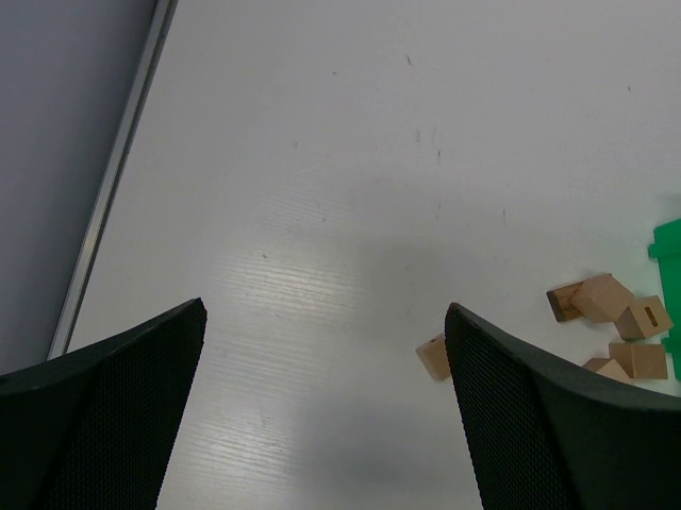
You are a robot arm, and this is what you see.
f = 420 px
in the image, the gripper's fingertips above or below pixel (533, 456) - above
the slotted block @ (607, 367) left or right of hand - right
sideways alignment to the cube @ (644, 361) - right: 10 in
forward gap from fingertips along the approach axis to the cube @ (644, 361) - 3 in
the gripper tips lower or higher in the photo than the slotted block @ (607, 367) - higher
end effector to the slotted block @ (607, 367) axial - 3 in
